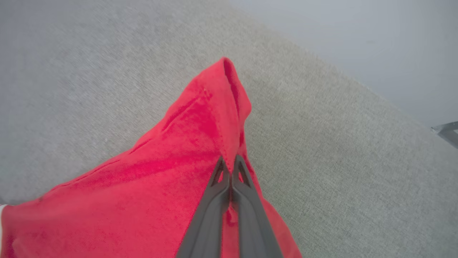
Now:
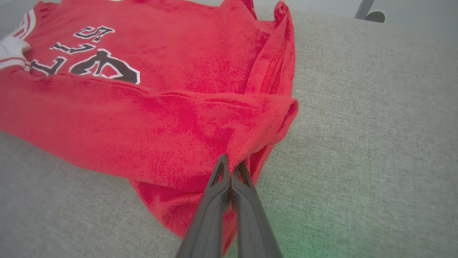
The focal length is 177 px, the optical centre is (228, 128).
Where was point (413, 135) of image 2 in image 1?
out of view
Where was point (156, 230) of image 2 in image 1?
out of view
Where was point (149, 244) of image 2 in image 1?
out of view
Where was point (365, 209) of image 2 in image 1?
out of view
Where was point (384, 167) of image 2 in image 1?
out of view
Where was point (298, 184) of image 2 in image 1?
out of view
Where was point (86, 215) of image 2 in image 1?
out of view
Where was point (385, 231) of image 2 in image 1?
out of view
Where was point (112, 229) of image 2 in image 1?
out of view
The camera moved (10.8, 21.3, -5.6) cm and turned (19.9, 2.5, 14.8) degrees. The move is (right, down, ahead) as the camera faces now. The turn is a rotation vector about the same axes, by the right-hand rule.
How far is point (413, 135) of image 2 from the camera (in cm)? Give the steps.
In image 1: out of view, so can't triangulate
Depth by eye ≈ 12.4 cm
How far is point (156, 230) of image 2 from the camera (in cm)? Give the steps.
In image 1: out of view, so can't triangulate
Depth by eye ≈ 10.9 cm
